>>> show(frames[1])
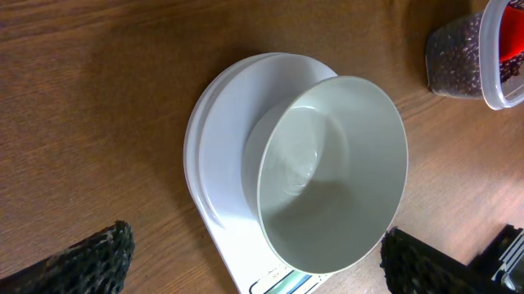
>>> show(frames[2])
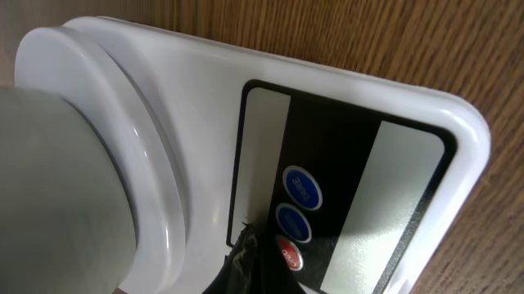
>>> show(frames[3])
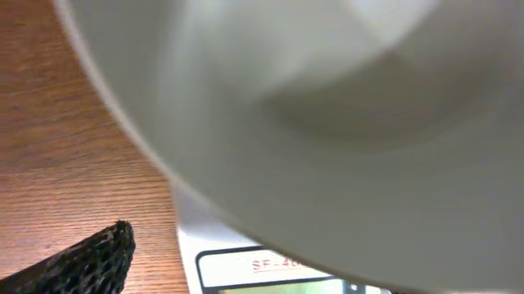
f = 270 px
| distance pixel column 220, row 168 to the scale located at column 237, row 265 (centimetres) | 8 |
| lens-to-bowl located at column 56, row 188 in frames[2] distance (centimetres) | 8 |
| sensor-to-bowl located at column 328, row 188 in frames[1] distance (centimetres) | 21 |
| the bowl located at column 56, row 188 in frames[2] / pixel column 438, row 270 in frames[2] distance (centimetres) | 13 |
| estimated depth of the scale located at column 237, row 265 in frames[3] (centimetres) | 11 |
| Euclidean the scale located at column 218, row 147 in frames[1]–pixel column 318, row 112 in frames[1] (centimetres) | 8 |
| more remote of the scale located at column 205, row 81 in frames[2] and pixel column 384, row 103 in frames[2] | scale located at column 205, row 81 in frames[2] |
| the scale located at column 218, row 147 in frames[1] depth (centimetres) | 17 |
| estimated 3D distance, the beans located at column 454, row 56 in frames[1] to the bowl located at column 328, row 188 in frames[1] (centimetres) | 22 |
